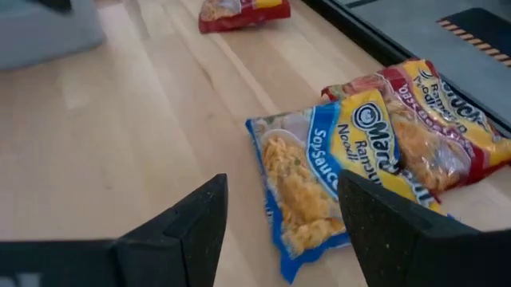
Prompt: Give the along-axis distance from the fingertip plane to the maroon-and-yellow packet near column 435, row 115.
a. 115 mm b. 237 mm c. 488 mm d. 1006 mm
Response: a.

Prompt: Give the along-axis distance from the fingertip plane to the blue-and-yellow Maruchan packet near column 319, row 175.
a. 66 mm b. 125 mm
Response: a.

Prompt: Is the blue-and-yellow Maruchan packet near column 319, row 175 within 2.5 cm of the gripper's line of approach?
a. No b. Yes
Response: a.

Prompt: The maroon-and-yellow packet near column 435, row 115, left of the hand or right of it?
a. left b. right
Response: b.

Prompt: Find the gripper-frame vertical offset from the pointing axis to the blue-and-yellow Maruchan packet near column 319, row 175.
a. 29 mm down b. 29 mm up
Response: a.

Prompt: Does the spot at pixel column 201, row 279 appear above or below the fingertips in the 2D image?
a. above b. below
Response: b.

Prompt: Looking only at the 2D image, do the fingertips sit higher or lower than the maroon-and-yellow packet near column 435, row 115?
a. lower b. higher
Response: a.

